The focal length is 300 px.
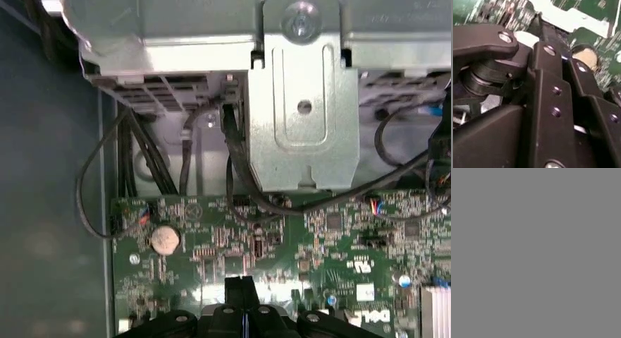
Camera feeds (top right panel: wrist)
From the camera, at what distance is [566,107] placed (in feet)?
0.296

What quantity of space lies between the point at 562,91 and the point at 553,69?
0.72 inches

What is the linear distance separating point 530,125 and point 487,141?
0.45 inches

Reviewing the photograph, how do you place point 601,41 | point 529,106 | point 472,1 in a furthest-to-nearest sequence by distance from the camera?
point 601,41
point 472,1
point 529,106

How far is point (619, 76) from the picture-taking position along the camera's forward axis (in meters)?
0.229

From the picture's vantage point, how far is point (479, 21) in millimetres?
191

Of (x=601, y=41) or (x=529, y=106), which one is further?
(x=601, y=41)

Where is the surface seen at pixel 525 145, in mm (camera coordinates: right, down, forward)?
(-3, 14, 73)

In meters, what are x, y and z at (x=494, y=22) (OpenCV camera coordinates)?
(-0.028, -0.041, 0.194)

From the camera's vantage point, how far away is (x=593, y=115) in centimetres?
9.7

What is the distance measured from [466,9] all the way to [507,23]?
2.8 centimetres

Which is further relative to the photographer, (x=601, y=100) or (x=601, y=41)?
(x=601, y=41)

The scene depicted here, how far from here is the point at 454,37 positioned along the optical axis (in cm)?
9.8

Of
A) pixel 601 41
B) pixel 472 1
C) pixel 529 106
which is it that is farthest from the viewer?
pixel 601 41

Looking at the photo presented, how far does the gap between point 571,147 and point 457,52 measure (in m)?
0.045

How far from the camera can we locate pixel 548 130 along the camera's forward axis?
0.076 metres

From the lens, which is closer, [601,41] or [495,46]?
[495,46]

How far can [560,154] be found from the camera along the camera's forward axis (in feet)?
0.233

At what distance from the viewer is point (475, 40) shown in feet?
0.335

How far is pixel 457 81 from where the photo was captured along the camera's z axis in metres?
0.107

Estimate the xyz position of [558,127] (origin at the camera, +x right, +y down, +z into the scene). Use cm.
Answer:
(0.5, 1.1, 8.0)

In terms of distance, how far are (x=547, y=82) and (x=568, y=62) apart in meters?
0.038

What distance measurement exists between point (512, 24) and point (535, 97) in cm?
12.2
